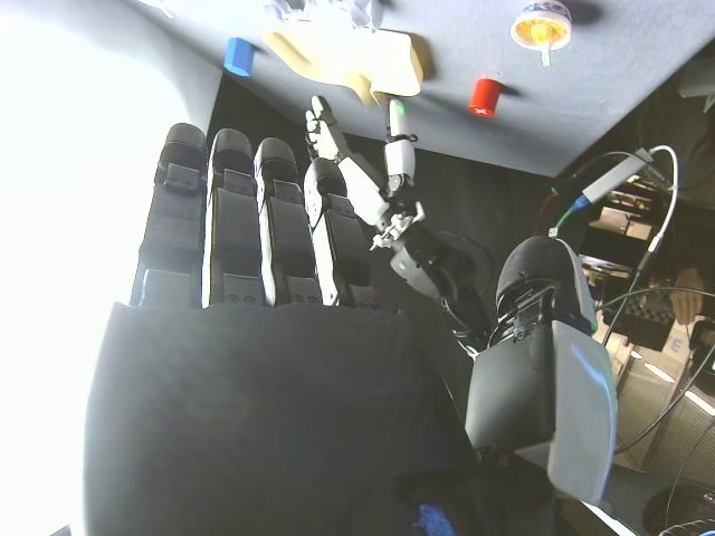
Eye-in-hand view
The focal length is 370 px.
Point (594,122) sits 440 mm from the camera.
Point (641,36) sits 271 mm from the camera.
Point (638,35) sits 271 mm from the camera.
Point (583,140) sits 504 mm from the camera.
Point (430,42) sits 359 mm from the camera.
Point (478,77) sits 405 mm from the camera.
